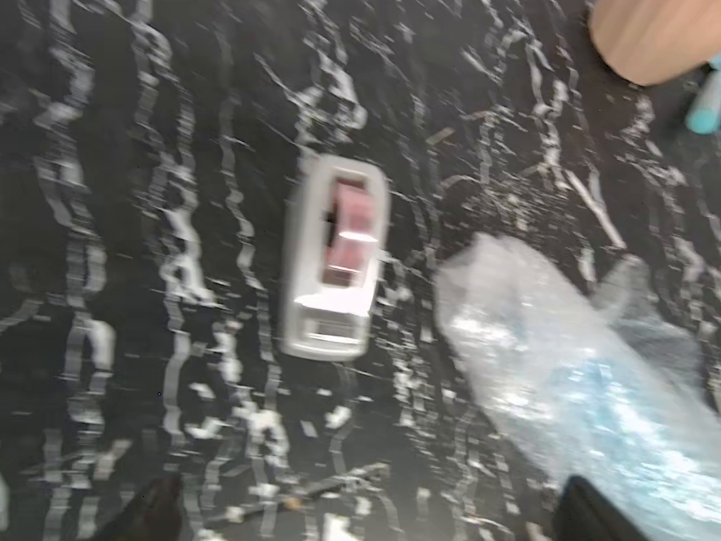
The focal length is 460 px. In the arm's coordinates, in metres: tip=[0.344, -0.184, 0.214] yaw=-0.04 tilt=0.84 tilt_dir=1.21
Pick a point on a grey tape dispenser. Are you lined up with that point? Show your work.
Grey tape dispenser: pixel (339, 263)
Spot straight below the gripper: (260, 439)
Gap right in the image ~ 0.034 m
Gap up in the image ~ 0.094 m
Image right, in the arm's axes = (cos(yaw), sin(yaw)) = (cos(-0.04), sin(-0.04)) = (0.999, -0.040)
Image up, in the arm's axes = (-sin(yaw), cos(yaw)) = (0.040, 0.999)
Move = gap right * image right + gap up * image up = 0.034 * (0.999, -0.040) + 0.094 * (0.040, 0.999) = (0.038, 0.093) m
Target = tip + move = (0.344, -0.184) + (0.038, 0.093) = (0.382, -0.091) m
Length of the move = sqrt(0.038**2 + 0.093**2) = 0.100 m
Lined up (within 0.02 m)? 0.100 >= 0.02, so no
